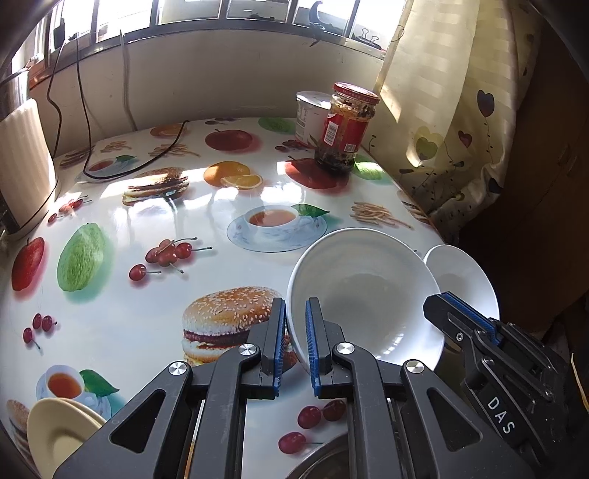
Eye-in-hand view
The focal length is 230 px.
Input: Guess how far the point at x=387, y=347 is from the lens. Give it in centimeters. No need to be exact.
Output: approx. 14 cm
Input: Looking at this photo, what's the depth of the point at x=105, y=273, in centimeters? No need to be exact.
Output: approx. 17 cm
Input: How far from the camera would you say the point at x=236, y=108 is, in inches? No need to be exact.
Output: approx. 16 in
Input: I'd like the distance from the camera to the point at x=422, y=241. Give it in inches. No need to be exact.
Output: approx. 11 in
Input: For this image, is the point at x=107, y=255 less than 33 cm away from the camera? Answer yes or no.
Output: yes
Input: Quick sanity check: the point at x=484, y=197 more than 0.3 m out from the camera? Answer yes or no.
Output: yes
